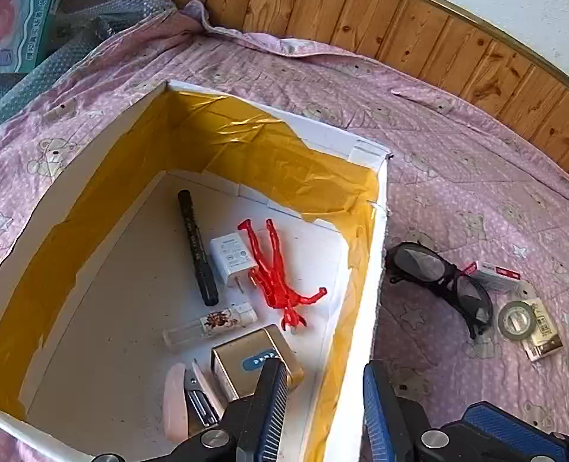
In camera coordinates, the small white-and-red box at (499, 278) has a depth of 370 millimeters.
The scene depth at the tape roll at (518, 319) is 355 millimeters.
Comparing the small tube at (211, 324) and the spot at pixel (505, 168), the smaller distance from the camera belongs to the small tube at (211, 324).
The white cardboard box at (98, 158) is at a depth of 260 millimeters.
In this image, the depth of the white charger at (231, 259) is roughly 321 millimeters.
Comparing the tissue packet at (546, 339) and the gold box at (246, 357), the smaller distance from the camera belongs to the gold box.
Along the camera's viewing axis, the wooden headboard at (472, 45) is 557 millimeters out.
